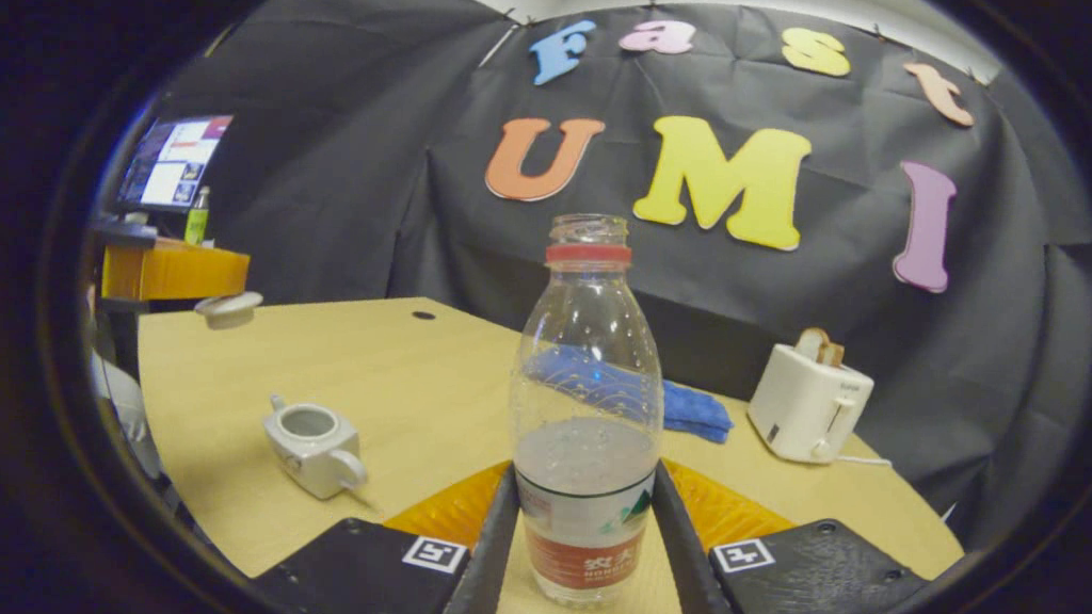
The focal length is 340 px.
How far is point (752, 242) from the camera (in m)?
0.580
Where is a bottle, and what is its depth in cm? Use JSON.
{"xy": [585, 404], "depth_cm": 10.5}
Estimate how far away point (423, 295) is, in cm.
92.1
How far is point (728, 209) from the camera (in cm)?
60.0
